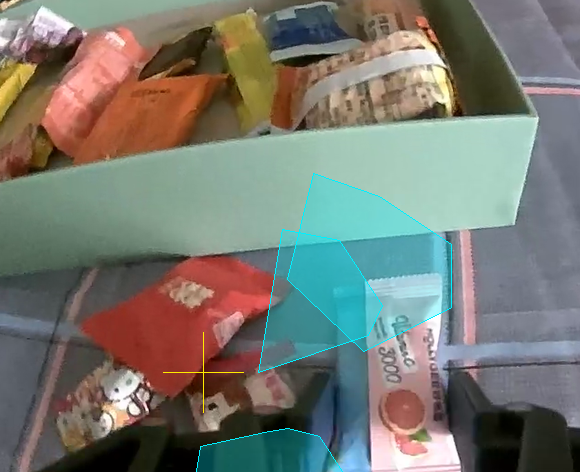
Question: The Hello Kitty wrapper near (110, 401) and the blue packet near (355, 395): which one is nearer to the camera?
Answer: That would be the blue packet.

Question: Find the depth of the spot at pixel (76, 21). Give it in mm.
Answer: It's roughly 370 mm from the lens.

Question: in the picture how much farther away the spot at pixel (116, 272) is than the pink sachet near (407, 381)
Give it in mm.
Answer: Depth difference is 91 mm.

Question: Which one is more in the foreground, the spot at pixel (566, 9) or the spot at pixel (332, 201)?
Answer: Going with the spot at pixel (332, 201).

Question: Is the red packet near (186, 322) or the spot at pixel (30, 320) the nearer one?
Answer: Looks like the red packet near (186, 322).

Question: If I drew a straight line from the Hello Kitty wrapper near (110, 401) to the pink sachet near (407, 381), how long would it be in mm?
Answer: The distance is about 106 mm.

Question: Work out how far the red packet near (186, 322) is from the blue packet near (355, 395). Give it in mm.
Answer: Somewhere around 67 mm.

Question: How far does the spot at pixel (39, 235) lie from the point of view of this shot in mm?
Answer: Maybe 211 mm.

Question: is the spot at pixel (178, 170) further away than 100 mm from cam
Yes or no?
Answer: Yes.

